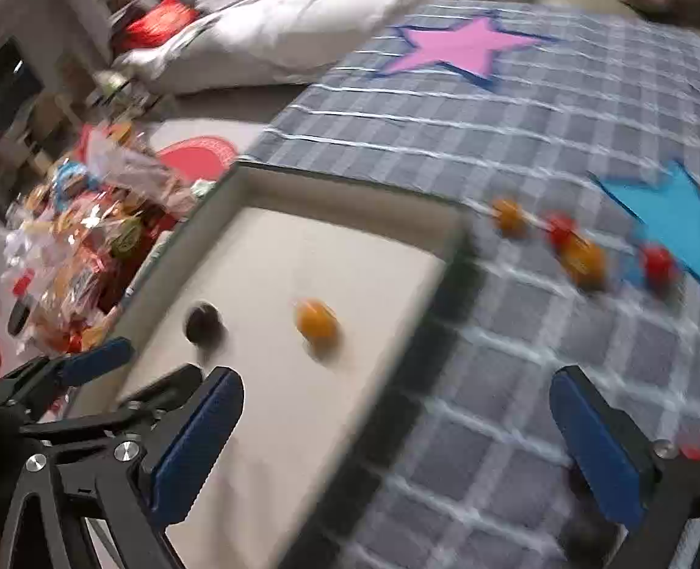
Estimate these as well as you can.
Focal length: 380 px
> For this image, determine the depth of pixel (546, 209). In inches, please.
8.3 inches.
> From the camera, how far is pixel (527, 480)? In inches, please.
5.6 inches.
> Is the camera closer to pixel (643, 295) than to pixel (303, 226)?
Yes.
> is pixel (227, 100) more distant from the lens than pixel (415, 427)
Yes.
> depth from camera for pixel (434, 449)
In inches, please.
6.5 inches.
